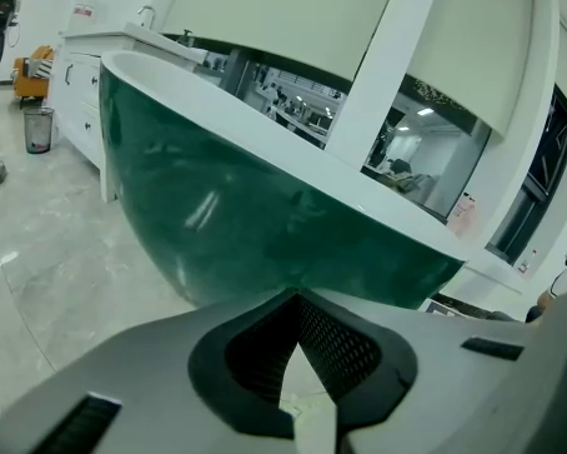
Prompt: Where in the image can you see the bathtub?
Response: (251, 208)

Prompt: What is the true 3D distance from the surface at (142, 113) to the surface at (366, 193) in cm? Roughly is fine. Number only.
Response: 83

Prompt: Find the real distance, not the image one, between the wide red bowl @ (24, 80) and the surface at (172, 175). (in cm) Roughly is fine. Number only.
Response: Not in frame

